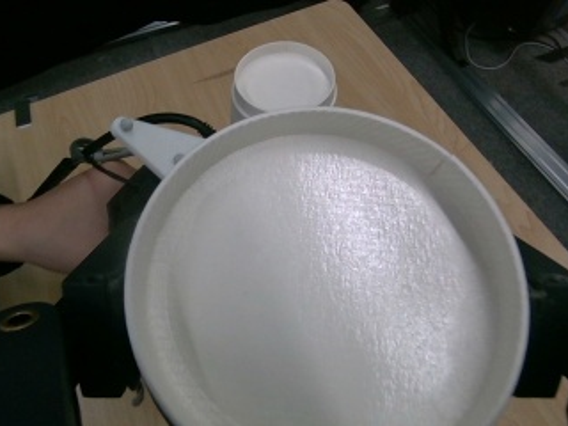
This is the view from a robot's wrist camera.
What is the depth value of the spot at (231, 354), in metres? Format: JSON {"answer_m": 0.07}
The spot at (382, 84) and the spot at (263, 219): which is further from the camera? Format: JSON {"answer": "spot at (382, 84)"}
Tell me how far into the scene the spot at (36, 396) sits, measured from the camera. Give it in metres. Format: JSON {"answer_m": 0.05}
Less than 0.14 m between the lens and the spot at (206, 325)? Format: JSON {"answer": true}
